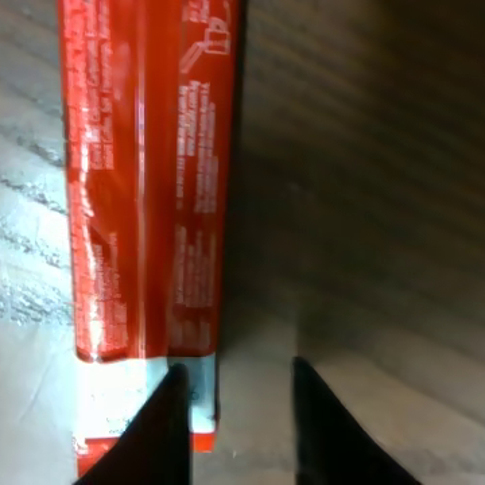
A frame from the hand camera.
The Euclidean distance from the gripper fingertips to the red plastic snack packet at (147, 47) is 7.2 cm.
